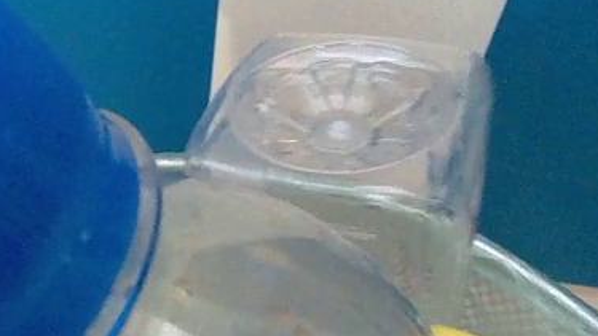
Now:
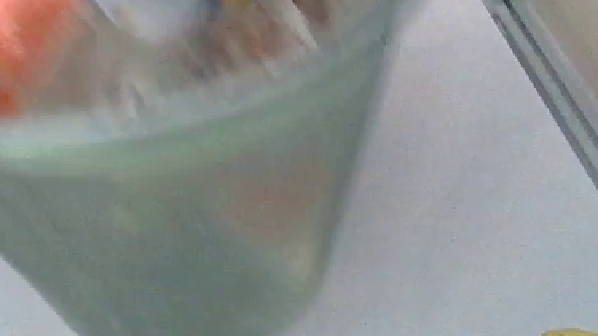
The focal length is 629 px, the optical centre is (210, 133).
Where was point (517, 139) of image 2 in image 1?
out of view
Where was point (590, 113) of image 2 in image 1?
out of view
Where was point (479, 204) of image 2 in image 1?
out of view
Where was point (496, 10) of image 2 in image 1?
out of view
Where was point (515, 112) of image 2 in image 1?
out of view
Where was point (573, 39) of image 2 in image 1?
out of view
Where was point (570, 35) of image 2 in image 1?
out of view
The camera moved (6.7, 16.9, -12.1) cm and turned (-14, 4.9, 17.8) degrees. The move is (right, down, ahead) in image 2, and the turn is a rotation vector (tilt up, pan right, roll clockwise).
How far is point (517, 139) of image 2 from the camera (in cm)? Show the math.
Same point in image 1: out of view, so can't triangulate
Estimated depth ≈ 48.1 cm
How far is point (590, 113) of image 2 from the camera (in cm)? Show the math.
Same point in image 1: out of view, so can't triangulate
Estimated depth ≈ 50.8 cm
